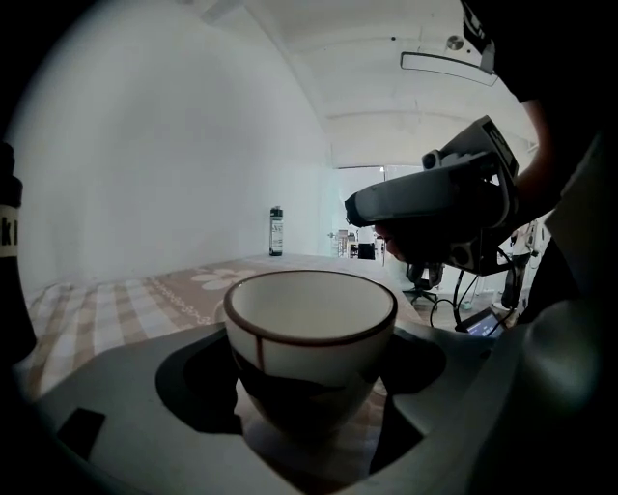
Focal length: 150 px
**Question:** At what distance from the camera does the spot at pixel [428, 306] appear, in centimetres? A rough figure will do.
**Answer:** 195

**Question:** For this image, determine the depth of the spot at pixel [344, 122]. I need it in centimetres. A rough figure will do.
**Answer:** 218

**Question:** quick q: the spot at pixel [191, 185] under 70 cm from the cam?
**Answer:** Yep

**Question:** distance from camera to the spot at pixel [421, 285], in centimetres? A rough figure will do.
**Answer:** 208

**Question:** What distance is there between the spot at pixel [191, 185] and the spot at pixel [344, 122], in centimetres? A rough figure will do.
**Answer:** 294

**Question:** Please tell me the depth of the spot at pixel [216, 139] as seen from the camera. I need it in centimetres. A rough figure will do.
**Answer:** 45

